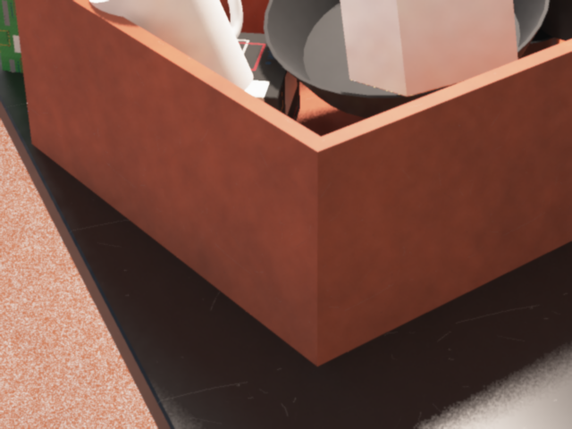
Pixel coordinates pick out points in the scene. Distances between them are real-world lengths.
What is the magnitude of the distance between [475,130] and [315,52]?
28.9 cm

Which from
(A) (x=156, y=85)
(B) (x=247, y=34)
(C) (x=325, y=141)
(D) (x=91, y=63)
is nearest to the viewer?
(C) (x=325, y=141)

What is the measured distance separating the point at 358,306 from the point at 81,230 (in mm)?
265

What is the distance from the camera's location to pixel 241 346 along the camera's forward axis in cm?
101.2

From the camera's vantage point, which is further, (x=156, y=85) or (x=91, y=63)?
(x=91, y=63)

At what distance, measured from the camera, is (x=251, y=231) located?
3.287 feet

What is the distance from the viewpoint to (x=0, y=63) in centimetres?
139.5

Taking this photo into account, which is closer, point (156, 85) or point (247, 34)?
point (156, 85)

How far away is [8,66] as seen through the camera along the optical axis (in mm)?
1378

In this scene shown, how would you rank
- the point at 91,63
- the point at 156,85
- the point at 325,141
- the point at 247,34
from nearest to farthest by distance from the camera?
the point at 325,141 → the point at 156,85 → the point at 91,63 → the point at 247,34

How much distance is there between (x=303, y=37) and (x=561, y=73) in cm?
30.2

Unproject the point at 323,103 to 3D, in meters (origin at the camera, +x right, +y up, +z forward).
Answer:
(0.035, 0.101, 1.313)

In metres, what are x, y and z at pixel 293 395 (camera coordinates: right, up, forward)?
(0.005, -0.121, 0.965)

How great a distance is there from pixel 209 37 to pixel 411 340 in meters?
0.28

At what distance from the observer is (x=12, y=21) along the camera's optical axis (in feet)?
4.43

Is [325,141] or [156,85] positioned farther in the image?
[156,85]

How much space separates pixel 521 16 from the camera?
1221 millimetres

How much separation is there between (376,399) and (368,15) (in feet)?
1.00

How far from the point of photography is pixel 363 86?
1.20 m

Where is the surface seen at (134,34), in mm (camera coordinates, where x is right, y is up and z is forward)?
(-110, 131, 1050)

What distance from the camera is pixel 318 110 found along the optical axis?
1301 mm

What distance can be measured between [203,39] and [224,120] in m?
0.13

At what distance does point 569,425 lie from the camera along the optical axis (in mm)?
936
